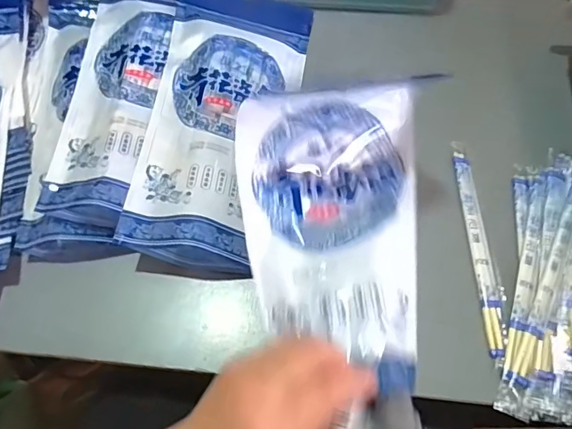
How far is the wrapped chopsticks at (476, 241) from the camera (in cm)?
42.8
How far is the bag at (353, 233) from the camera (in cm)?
35.3
